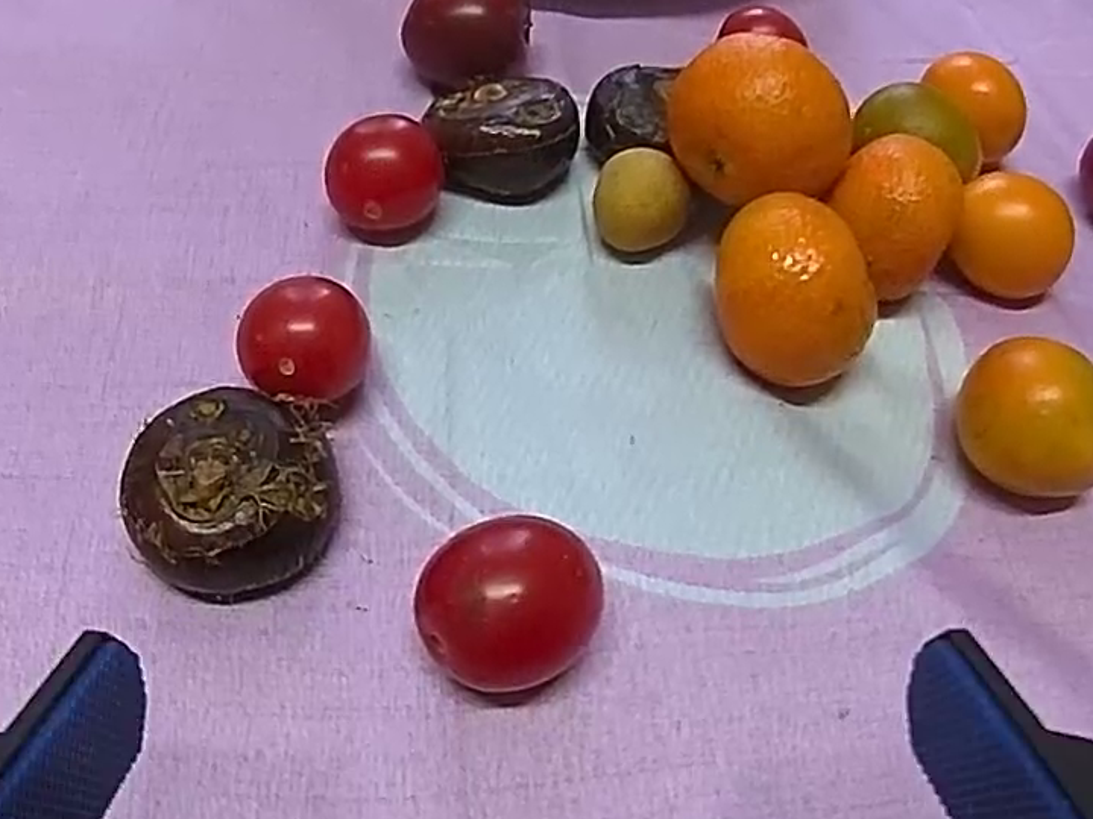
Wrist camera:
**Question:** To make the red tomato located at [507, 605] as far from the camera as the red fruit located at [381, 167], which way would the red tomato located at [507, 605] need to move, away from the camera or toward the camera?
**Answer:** away from the camera

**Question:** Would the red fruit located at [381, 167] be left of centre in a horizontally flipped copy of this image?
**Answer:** no

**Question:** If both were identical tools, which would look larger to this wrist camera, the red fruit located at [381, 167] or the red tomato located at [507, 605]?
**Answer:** the red tomato

